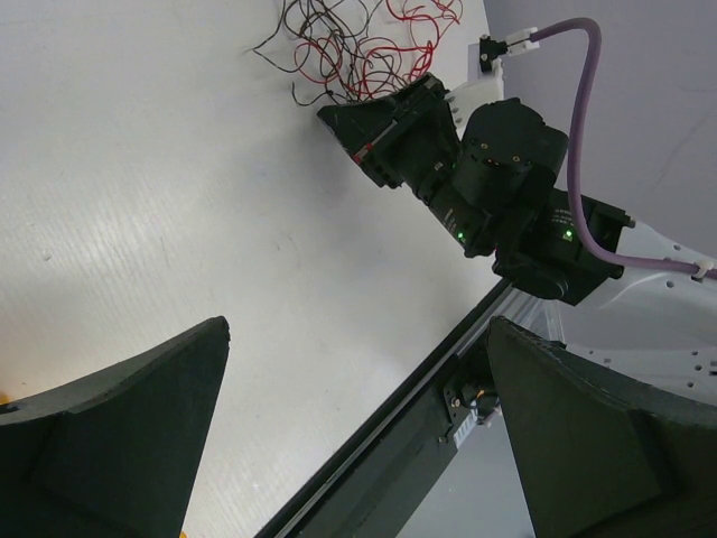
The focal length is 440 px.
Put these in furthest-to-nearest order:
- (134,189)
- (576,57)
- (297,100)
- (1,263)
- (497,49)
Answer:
(576,57) → (297,100) → (497,49) → (134,189) → (1,263)

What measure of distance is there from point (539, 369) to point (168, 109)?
13.26 inches

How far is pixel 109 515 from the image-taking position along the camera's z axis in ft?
0.264

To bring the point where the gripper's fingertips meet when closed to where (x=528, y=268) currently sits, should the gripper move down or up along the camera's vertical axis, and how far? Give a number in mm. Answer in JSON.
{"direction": "up", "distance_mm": 23}

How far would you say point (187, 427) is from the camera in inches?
4.50

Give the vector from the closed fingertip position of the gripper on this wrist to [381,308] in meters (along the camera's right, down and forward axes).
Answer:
(0.025, 0.022, 0.374)

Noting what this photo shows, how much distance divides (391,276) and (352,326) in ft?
0.278

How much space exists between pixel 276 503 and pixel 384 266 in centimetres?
27.6

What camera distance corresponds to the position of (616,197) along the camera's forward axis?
726 millimetres

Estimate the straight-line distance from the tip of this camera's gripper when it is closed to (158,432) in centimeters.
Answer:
7.0

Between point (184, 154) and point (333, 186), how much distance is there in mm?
159

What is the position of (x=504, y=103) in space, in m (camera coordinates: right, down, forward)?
(0.097, -0.117, 0.298)

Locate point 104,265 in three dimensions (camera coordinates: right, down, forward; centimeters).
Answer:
(-18.4, -0.8, 31.1)

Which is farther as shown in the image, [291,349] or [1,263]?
[291,349]

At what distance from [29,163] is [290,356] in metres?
0.258

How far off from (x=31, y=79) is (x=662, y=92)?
2.436ft

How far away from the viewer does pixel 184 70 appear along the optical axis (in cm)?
34.4

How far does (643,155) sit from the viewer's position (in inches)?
26.53

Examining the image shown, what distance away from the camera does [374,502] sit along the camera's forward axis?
52.1 centimetres

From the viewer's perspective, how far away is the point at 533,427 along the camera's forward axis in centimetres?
11.0

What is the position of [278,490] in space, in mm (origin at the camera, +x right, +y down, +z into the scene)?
(-81, 209, 426)

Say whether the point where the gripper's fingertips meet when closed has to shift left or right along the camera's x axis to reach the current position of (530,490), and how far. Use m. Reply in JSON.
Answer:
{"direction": "right", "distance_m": 0.045}

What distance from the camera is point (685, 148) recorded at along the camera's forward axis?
63.8cm

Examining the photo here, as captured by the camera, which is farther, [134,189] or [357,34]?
[357,34]

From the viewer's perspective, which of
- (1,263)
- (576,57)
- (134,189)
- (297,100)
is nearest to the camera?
(1,263)

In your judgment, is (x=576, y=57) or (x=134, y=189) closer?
(x=134, y=189)

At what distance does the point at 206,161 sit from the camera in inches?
14.23
